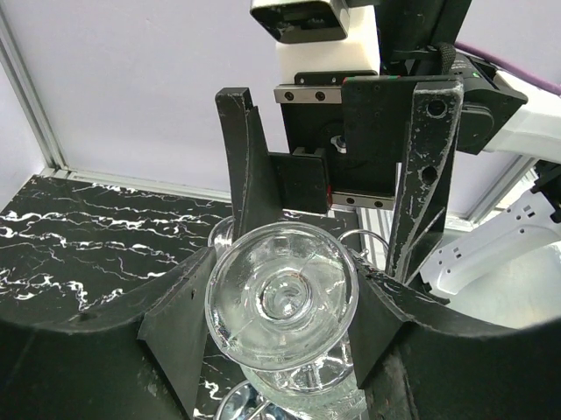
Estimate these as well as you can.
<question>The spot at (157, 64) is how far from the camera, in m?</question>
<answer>I'd say 0.631 m.</answer>
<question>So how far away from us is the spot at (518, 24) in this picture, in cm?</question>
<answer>About 54.8 cm from the camera.</answer>
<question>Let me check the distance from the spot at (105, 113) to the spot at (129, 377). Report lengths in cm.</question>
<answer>76.9 cm</answer>
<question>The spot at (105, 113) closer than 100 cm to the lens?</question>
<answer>Yes.</answer>
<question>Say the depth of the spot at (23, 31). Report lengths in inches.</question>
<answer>Somewhere near 23.4 in.</answer>
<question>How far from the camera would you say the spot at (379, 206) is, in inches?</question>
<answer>About 9.6 in.</answer>
